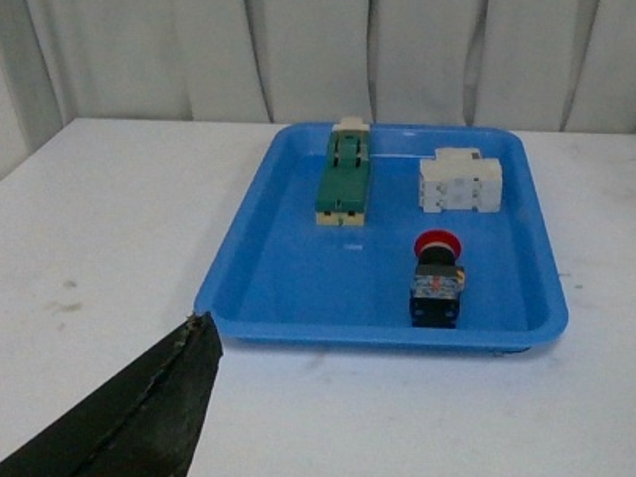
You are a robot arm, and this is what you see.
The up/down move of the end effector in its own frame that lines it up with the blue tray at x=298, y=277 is 10 in down.
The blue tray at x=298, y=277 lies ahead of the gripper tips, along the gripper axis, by 13 in.
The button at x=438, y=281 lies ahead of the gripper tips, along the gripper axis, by 11 in.
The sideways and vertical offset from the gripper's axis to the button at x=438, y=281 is 1 in right and 9 in down.
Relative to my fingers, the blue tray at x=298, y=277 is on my left.
